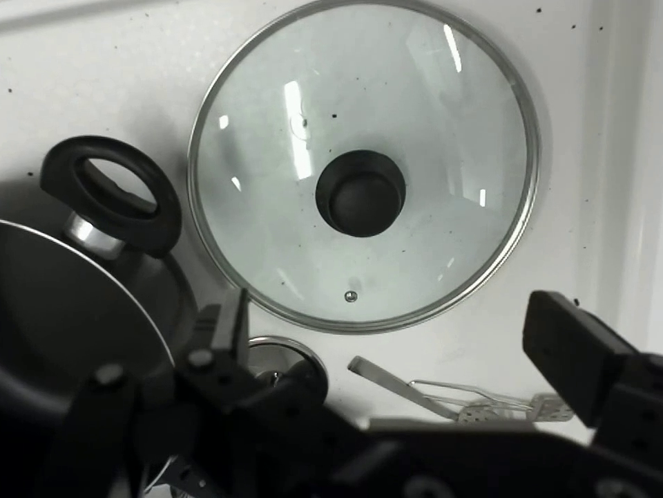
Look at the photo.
If you stretched a string from point (5, 147) straight to point (655, 149), how long would it be? Answer in inches. Digits only.
=> 18.5
Determine the distance from point (568, 308) to point (217, 66). Answer in inches. Digits only.
=> 11.1
So is point (603, 427) further from the camera than 2 in, would you say? (Y/N)
=> Y
distance camera point (5, 147)
Answer in inches. Digits only.
=> 14.4
More than 19 in between the camera and point (217, 66)? (Y/N)
=> N
how far between point (507, 219) and point (135, 54)
Answer in inches. Digits only.
=> 11.5
How far is point (568, 308) from me, looking through this camera? Answer in inches. Digits only.
=> 5.9
